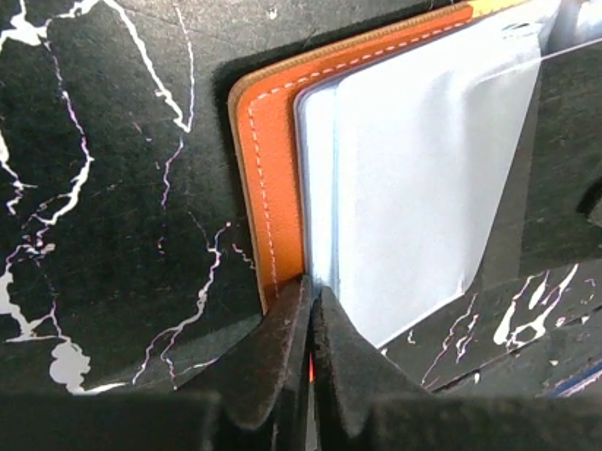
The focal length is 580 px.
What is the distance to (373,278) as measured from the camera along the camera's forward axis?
0.152 meters

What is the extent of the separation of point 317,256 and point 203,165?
3.6 cm

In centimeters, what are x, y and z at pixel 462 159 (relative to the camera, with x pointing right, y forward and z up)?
(4.0, 14.1, 1.6)

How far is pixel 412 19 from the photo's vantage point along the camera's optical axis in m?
0.117

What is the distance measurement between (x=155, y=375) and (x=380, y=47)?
9.5cm

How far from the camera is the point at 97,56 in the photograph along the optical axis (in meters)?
0.093

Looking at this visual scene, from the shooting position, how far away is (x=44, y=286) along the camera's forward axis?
113mm

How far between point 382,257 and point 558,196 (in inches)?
2.30

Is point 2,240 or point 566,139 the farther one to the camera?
point 566,139

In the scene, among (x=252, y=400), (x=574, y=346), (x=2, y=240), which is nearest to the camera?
(x=252, y=400)

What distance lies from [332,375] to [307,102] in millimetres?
50

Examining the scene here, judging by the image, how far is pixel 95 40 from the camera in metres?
0.091

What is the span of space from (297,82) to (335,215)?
0.035 m

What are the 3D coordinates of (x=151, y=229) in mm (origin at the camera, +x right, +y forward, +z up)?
(-31, 118, -1)

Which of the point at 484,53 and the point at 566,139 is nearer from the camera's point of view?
the point at 484,53

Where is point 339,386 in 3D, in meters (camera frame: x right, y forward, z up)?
(0.006, 0.081, -0.023)

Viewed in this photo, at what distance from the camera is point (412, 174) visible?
0.135 meters

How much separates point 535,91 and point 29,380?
5.20 inches

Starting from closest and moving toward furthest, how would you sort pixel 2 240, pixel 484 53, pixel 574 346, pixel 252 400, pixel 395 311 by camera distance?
pixel 252 400, pixel 2 240, pixel 484 53, pixel 395 311, pixel 574 346

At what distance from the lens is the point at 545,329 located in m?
0.262

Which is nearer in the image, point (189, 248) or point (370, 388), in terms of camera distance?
point (370, 388)

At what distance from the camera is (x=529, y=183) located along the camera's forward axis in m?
0.156

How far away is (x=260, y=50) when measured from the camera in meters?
0.107
